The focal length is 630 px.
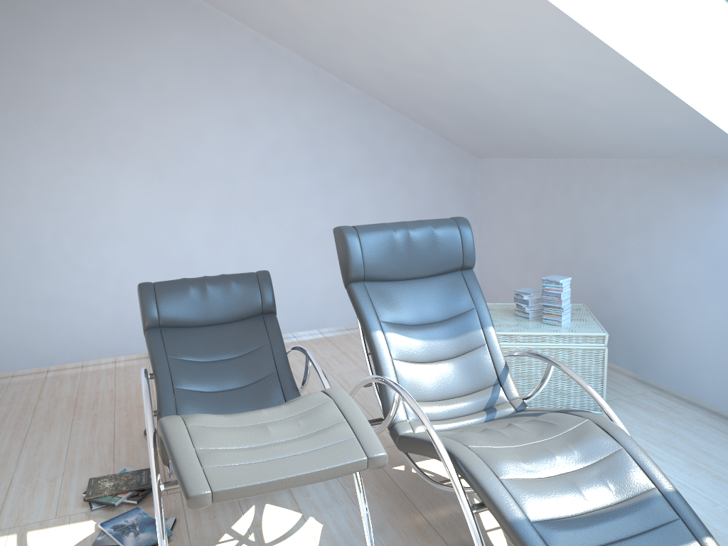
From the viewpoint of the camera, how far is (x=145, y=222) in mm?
5034

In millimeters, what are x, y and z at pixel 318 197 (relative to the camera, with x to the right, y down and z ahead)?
(-394, -662, 5508)

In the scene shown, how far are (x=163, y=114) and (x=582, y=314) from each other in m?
3.47

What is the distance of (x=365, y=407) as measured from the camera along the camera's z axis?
4.07m

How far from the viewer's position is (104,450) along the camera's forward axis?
3.59m

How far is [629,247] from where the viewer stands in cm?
430

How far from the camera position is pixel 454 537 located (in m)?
2.68

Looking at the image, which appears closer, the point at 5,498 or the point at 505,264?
the point at 5,498

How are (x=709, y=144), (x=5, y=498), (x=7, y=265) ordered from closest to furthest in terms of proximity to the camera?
(x=5, y=498)
(x=709, y=144)
(x=7, y=265)

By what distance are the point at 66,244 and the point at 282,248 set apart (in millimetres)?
1700

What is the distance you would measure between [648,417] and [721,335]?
0.64m

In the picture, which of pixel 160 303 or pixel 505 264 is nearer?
pixel 160 303

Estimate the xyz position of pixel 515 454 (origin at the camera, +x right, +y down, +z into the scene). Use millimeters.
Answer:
(553, 662, 2296)

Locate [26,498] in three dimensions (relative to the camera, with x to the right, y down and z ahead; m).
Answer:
(-1.66, 1.11, 3.11)

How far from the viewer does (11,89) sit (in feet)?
14.9

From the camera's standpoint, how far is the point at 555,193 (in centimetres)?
498

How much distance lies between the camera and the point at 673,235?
3.94 m

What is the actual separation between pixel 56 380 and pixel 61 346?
0.32 m

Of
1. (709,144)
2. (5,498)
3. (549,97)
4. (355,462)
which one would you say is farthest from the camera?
(549,97)

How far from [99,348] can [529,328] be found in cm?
337

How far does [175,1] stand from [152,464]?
3.79m

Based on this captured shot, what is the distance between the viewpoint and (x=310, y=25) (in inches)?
172
